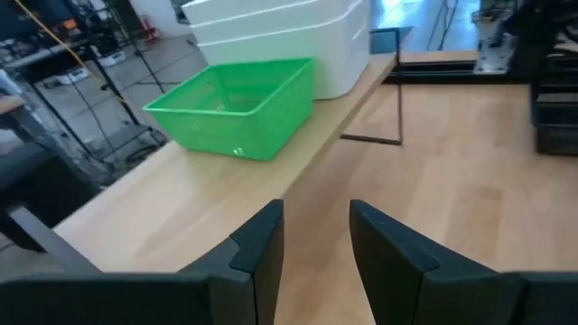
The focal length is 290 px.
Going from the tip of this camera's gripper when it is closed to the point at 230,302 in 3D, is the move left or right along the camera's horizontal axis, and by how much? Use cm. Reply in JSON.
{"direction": "left", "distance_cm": 2.0}

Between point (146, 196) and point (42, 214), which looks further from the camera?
point (42, 214)

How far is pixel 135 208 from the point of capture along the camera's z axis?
0.261m

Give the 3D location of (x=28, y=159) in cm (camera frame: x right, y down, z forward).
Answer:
(-163.3, -3.7, 179.5)

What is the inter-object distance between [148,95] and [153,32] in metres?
2.203

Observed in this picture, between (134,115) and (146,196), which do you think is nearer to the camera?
(146,196)

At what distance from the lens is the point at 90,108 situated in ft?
11.573

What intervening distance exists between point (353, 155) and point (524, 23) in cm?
35.2

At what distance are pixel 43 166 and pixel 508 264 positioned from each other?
2.383 m

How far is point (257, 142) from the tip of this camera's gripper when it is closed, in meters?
0.145

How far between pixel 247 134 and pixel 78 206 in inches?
92.28

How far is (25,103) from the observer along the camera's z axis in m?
1.934

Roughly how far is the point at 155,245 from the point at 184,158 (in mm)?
116

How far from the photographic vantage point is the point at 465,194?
368mm

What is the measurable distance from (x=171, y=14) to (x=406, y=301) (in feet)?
20.804

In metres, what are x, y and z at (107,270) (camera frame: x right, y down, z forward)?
(-0.134, 0.076, 0.210)

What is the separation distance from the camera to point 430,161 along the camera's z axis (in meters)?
0.434

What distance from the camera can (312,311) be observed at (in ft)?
0.987

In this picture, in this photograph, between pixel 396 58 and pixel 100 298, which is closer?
pixel 100 298

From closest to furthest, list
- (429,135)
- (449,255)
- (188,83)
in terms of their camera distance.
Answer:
(449,255), (188,83), (429,135)

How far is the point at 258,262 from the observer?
6.3 cm

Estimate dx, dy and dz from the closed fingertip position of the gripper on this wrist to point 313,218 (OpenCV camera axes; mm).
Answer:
(21, 55, 293)

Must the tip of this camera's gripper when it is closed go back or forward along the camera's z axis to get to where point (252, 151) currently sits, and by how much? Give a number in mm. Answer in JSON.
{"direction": "forward", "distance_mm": 149}

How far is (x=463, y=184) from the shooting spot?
0.382 metres

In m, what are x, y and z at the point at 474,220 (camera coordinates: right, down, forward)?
(0.212, 0.064, 0.335)

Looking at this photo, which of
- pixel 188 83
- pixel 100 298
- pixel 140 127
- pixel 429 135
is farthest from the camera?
pixel 140 127

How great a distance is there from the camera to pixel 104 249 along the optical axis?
0.749 ft
